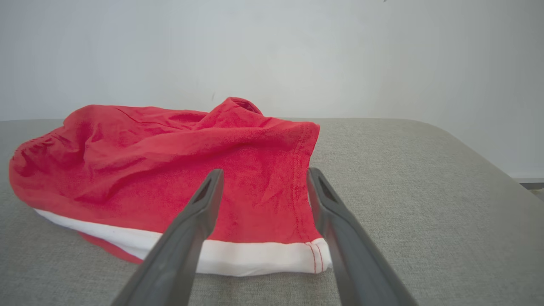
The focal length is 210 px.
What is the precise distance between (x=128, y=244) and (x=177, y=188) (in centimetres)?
5.8

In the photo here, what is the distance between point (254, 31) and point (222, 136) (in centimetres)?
38.4

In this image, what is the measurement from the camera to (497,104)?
0.535 m

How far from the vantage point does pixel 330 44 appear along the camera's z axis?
470mm

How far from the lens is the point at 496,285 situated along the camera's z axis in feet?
0.476

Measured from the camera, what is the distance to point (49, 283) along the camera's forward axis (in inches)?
5.59

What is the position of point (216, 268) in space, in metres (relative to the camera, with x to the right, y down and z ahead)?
(-0.040, 0.072, 0.147)

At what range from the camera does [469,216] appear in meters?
0.198

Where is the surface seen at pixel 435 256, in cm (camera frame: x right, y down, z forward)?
(13.3, 7.3, 16.4)

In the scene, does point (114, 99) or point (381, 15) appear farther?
point (114, 99)

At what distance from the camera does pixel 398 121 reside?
1.372ft

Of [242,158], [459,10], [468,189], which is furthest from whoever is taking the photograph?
[459,10]

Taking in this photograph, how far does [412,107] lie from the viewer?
1.788 ft

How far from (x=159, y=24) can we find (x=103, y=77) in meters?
0.202

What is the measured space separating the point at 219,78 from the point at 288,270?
0.488 m

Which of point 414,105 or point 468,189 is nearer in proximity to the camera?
point 468,189

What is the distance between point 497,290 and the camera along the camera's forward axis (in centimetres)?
14.3

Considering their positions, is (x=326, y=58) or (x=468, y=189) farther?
(x=326, y=58)

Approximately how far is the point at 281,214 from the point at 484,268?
0.559ft

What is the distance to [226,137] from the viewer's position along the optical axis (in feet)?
0.626

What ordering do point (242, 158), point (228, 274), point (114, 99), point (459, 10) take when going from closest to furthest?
point (228, 274), point (242, 158), point (459, 10), point (114, 99)

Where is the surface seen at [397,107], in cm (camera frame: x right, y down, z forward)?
(33.2, -16.3, 54.7)

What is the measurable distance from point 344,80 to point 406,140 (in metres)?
0.256
